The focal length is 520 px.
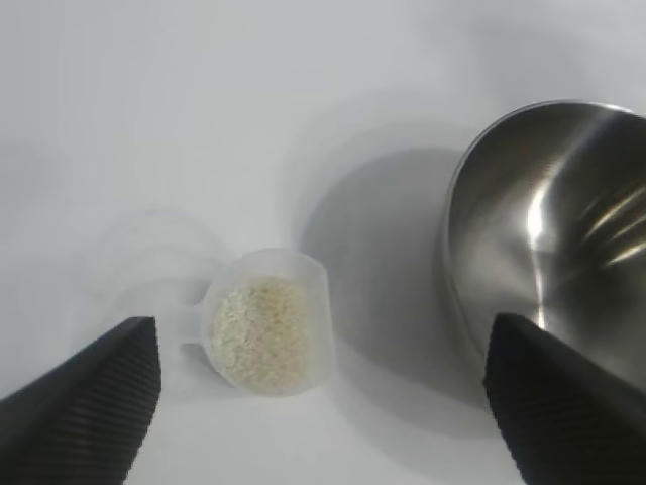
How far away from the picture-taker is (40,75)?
352mm

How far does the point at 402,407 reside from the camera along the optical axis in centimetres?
32.2

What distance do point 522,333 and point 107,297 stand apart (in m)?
0.269

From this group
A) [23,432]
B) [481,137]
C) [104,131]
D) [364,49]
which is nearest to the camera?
[23,432]

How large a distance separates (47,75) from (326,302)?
24.3 cm

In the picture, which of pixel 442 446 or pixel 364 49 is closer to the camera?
pixel 442 446

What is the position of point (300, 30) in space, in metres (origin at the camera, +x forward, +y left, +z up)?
(0.414, 0.028, 0.160)

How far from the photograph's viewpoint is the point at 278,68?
0.397 meters

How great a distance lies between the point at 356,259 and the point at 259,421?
0.392ft

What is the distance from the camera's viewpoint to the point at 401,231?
368 mm

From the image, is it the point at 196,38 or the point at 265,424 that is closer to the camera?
the point at 265,424

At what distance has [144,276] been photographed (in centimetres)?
32.1

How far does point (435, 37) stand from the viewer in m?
0.443

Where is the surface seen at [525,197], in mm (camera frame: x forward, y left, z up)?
(362, -131, 25)

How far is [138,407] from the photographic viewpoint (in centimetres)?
11.1

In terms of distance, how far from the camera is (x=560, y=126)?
0.334 metres

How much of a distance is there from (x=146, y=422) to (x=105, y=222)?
239mm

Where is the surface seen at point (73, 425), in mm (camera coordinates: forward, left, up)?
(85, 42, -31)

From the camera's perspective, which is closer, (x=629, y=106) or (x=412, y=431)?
(x=412, y=431)

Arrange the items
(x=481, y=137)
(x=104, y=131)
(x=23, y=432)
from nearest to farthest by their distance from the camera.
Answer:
(x=23, y=432)
(x=481, y=137)
(x=104, y=131)

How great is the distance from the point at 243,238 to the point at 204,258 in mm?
28

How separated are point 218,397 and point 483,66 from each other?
336 mm

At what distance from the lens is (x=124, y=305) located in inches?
12.31
